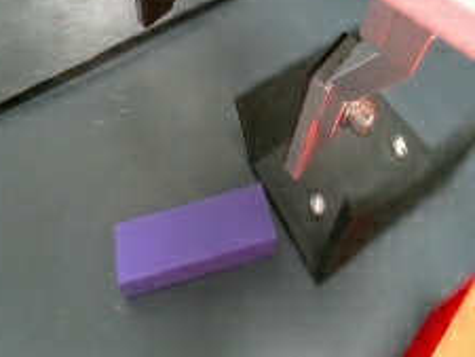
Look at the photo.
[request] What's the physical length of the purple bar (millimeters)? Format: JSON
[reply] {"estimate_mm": 99}
